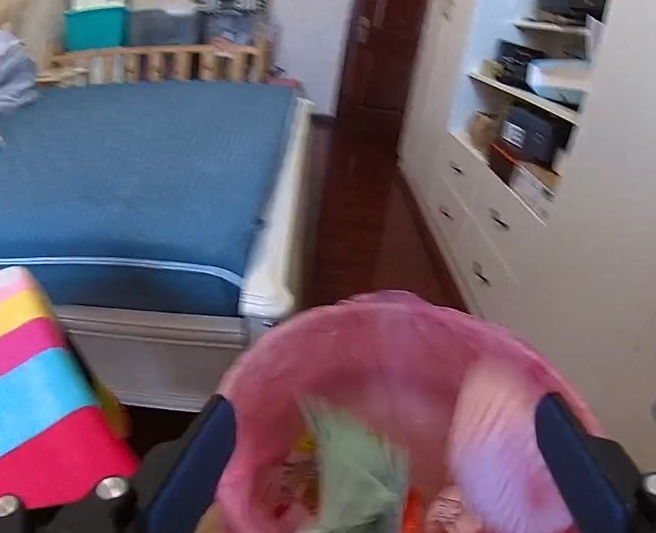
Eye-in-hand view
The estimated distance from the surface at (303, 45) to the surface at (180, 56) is 1.26 m.
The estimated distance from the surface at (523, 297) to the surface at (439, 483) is 0.91 m.
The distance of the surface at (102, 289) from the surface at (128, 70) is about 2.77 m.
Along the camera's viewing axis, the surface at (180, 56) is 2.70 m out.
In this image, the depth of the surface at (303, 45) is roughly 3.50 m.
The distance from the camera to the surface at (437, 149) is 2.05 m.
